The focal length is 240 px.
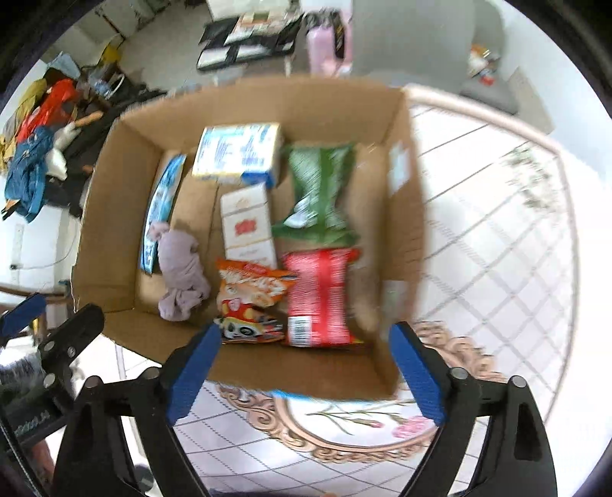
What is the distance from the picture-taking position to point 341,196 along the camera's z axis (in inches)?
9.91

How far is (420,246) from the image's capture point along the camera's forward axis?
0.14 meters

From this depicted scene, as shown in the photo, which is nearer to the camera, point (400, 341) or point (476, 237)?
point (400, 341)

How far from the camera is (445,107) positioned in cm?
26.3

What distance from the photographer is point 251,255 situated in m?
0.24

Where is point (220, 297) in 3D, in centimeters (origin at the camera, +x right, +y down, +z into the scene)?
(-7.8, 3.5, 20.4)

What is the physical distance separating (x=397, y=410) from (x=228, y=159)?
35.1 centimetres

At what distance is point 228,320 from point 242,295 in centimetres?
2.9

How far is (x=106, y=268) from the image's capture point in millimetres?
217

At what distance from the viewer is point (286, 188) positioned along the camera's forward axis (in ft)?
0.85

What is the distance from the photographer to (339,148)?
226 mm

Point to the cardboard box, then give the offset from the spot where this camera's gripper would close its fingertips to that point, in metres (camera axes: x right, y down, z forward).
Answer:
[402,229], offset (0.080, -0.061, 0.057)

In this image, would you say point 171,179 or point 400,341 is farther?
point 171,179

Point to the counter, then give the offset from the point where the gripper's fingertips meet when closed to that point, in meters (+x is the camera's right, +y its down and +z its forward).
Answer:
(497, 229), offset (0.257, -0.076, 0.107)

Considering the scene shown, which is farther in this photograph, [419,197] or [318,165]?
[318,165]

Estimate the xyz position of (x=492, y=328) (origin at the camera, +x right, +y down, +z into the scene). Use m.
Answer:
(0.244, 0.090, 0.225)

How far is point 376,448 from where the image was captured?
22.6 centimetres

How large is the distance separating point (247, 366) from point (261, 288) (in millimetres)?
68

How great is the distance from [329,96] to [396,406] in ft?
1.16
